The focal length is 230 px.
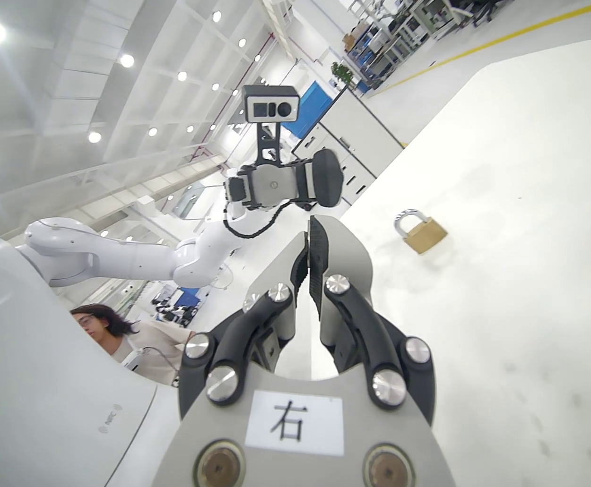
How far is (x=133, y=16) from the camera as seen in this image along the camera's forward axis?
2504mm

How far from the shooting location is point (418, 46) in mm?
4533

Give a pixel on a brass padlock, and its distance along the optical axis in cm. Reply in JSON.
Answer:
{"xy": [420, 232], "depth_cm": 28.0}

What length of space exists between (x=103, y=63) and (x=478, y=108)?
4.329 metres

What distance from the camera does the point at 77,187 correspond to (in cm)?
373.3

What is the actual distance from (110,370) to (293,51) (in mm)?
7068

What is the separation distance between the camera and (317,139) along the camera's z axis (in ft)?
6.840

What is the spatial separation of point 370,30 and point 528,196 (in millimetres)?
6477

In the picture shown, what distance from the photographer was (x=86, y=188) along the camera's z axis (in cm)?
390.1

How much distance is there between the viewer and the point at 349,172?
2227 mm

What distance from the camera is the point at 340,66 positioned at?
194.50 inches

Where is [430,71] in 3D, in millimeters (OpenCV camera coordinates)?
(2107, -2670, 3169)

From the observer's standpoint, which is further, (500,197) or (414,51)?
(414,51)

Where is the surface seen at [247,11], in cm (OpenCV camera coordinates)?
(-102.5, -490.6, 419.8)

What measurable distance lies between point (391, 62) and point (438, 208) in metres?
6.448

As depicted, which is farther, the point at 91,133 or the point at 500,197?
the point at 91,133

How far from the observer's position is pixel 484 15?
8.625 ft

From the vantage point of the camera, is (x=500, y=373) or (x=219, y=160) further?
(x=219, y=160)
